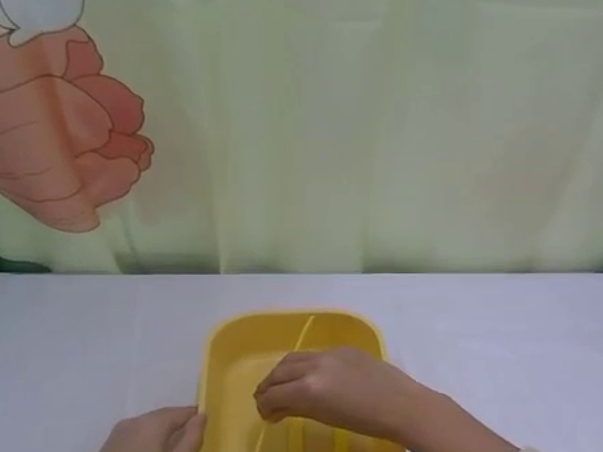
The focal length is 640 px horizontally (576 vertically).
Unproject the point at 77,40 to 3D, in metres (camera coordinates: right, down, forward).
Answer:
(-0.205, -0.186, 0.616)

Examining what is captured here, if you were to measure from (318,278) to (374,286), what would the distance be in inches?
2.68

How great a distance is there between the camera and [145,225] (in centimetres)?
75.8

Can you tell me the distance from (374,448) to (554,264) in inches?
14.66

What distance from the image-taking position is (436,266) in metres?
0.781

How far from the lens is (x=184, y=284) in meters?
0.746

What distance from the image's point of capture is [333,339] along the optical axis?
575mm

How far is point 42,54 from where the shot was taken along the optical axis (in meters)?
0.615

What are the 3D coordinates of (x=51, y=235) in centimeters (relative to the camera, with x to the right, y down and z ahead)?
(-28.8, 1.4, 75.2)

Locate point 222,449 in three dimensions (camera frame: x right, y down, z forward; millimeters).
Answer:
(-69, 217, 544)

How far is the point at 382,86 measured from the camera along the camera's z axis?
0.610 meters

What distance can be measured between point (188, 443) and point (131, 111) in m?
0.368

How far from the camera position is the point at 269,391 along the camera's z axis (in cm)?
48.0

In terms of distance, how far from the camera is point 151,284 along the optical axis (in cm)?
74.5

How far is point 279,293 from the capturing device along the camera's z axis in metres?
0.734
